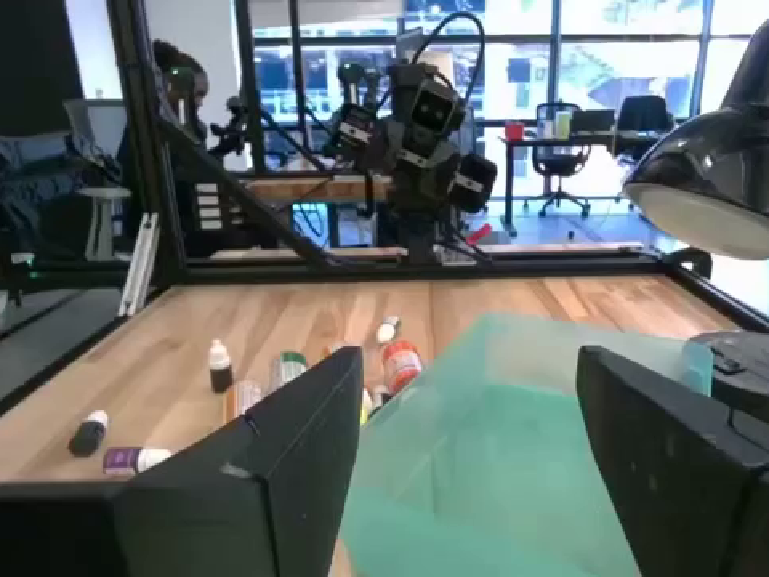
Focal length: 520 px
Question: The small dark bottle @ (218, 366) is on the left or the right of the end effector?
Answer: left

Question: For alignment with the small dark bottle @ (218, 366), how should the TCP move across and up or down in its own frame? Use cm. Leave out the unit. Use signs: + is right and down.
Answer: (-20.6, 17.7)

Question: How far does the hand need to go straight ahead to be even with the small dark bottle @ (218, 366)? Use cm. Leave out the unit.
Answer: 32.4

